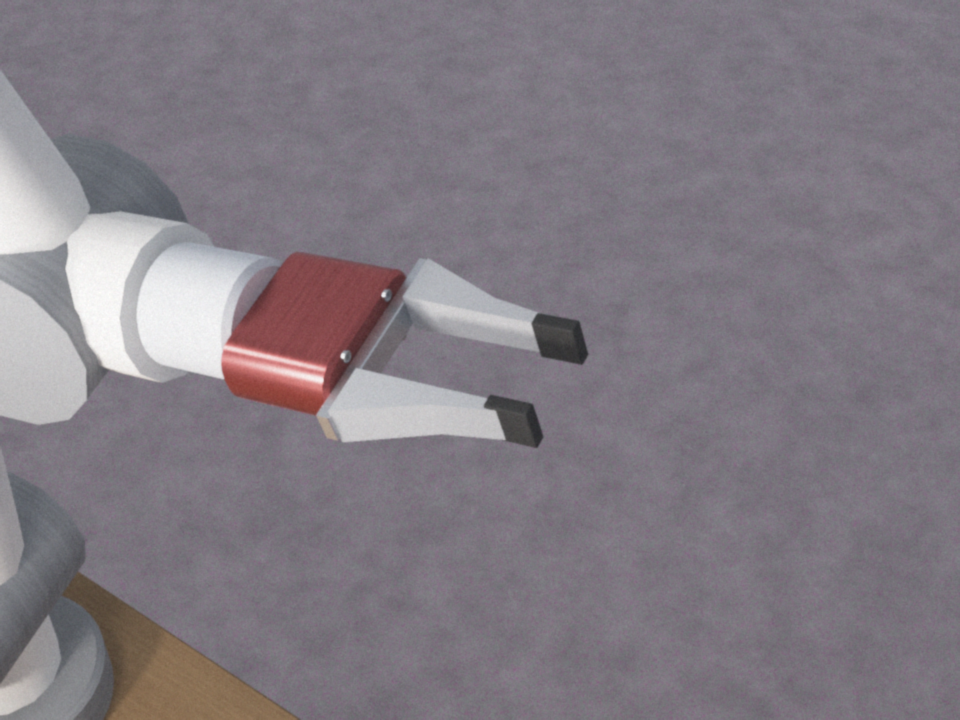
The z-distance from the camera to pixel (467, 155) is 2.88 metres.
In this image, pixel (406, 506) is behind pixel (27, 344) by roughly 1.60 metres.
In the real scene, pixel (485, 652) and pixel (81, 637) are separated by 1.20 metres, point to point.
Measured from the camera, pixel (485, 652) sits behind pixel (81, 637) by 1.15 metres.
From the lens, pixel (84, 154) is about 0.68 metres away.
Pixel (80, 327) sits 0.64 metres from the camera.
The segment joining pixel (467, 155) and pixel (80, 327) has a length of 2.28 metres.
